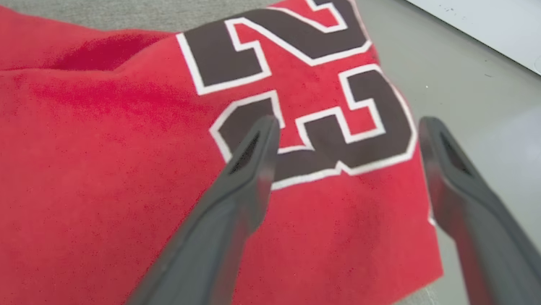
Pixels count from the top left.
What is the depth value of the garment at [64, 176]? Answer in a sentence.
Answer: The range from the camera to the garment at [64, 176] is 143 millimetres.
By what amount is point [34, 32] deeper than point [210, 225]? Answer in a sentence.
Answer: Relative to point [210, 225], point [34, 32] is further back by 73 millimetres.
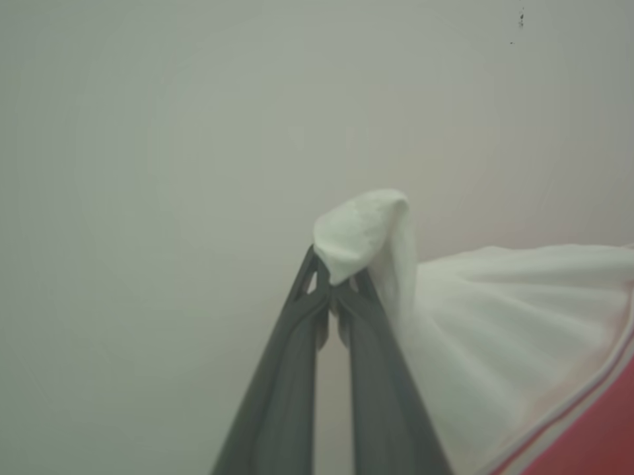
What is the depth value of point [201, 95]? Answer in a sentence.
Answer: The range from the camera to point [201, 95] is 332 millimetres.
